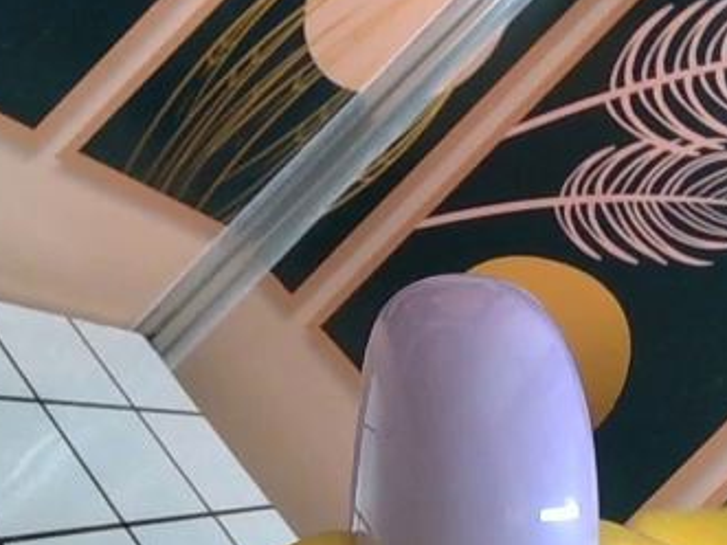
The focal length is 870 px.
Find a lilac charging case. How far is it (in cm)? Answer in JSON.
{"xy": [475, 519], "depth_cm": 7.1}
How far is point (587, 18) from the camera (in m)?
0.796
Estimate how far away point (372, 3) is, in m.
0.721
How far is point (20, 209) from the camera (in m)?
0.606
